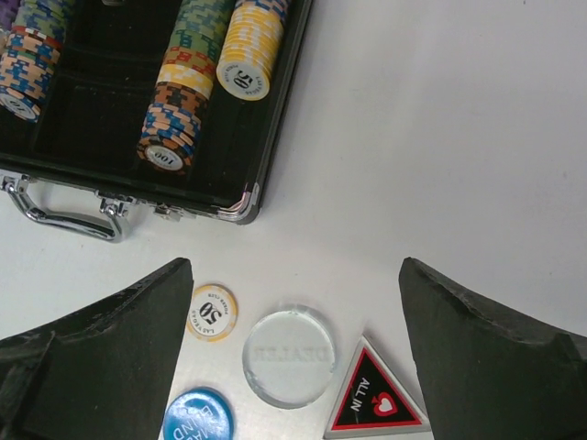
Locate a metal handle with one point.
(66, 221)
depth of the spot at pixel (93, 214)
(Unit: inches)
12.7 inches.
